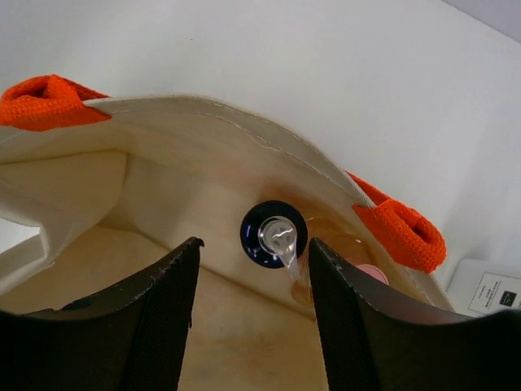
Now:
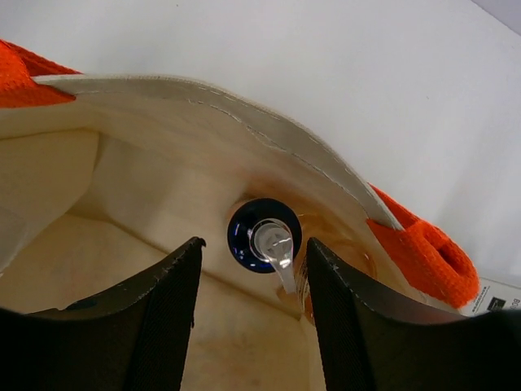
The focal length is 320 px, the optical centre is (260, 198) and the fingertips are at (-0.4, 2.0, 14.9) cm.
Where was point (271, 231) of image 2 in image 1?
[275, 225]
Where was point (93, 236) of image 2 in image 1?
[123, 245]
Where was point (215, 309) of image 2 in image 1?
[233, 310]
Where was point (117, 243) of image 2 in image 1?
[144, 251]
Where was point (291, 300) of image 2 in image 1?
[306, 301]
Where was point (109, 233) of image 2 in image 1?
[137, 242]
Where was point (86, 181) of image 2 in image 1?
[116, 194]
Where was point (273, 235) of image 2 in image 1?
[277, 229]
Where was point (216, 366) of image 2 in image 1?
[235, 360]
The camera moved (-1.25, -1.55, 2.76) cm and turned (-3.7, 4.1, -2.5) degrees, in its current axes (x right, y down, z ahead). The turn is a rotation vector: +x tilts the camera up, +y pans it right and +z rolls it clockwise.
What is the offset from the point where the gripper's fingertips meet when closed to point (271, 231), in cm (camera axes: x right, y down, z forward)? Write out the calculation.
Same point in image 1: (275, 225)
Lens distortion: small
With the camera's turn undone = (275, 225) rotated by (3.7, -4.1, 2.5) degrees = (251, 204)
Disparity in y = 204 - 231 = -27 px
Pixels from centre = 204 - 198 = 6 px
Depth = (focal length * move down - pixels from centre * move ahead) / disparity = (320 * (-1.55) - 6 * 2.76) / (-27) = (-496 - 16.56) / (-27) = -512.56 / (-27) = 19.0 cm
Right of the camera = (x - centre x) * depth / focal length = (271 - 260) * 19.0 / 320 = 0.7 cm
Down from the camera = (y - centre y) * depth / focal length = (231 - 198) * 19.0 / 320 = 2.0 cm
Offset = (right, down, depth) - fingertips = (0.7, 2.0, 19.0) - (-0.4, 2.0, 14.9) = (1.1, 0.0, 4.1) cm
Between the fingers? no
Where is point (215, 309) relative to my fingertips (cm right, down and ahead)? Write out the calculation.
Same point in image 1: (233, 310)
Lens distortion: small
With the camera's turn undone = (233, 310) rotated by (3.7, -4.1, 2.5) degrees = (206, 286)
Disparity in y = 286 - 309 = -23 px
Pixels from centre = 286 - 198 = 88 px
Depth = (focal length * move down - pixels from centre * move ahead) / disparity = (320 * (-1.55) - 88 * 2.76) / (-23) = (-496 - 242.88) / (-23) = -738.88 / (-23) = 32.1 cm
Right of the camera = (x - centre x) * depth / focal length = (215 - 260) * 32.1 / 320 = -4.5 cm
Down from the camera = (y - centre y) * depth / focal length = (309 - 198) * 32.1 / 320 = 11.1 cm
Offset = (right, down, depth) - fingertips = (-4.5, 11.1, 32.1) - (-0.4, 2.0, 14.9) = (-4.1, 9.1, 17.2) cm
Between the fingers? no
